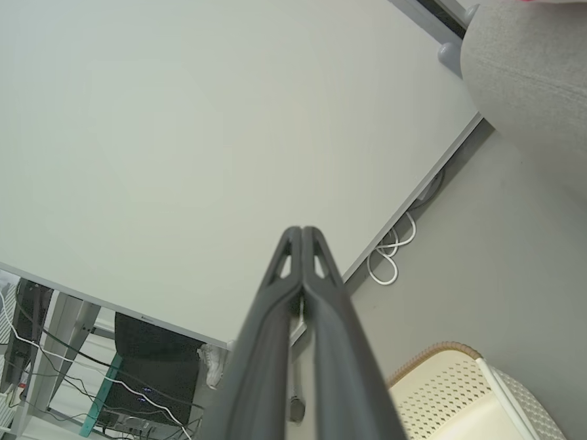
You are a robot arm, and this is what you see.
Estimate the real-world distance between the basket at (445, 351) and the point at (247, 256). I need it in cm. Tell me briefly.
They're about 53.2 centimeters apart.

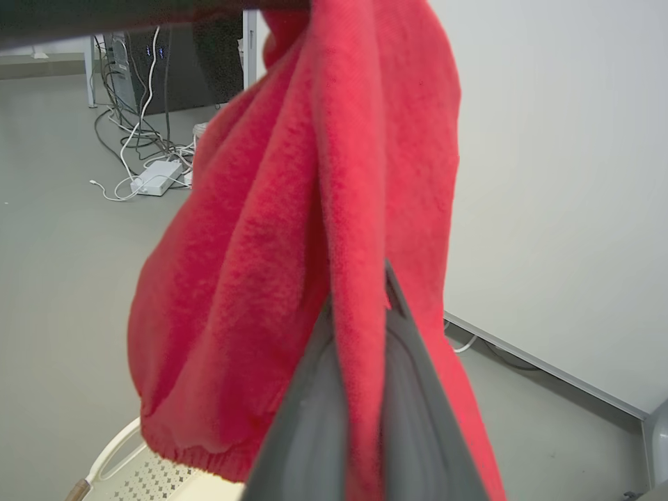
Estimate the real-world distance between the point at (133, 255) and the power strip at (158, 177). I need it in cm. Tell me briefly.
They're about 39.9 centimeters apart.

